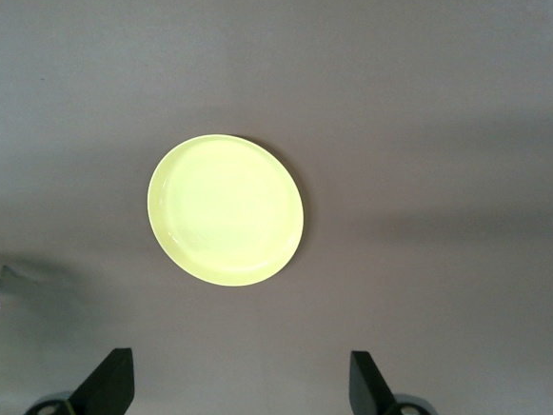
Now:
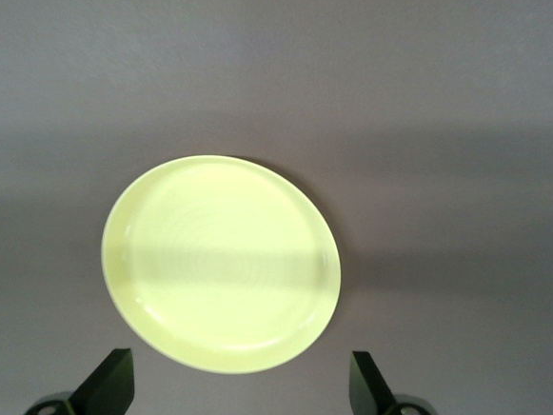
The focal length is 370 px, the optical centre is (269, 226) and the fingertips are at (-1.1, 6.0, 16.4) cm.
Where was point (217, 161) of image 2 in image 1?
[215, 139]
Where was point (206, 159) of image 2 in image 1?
[207, 138]
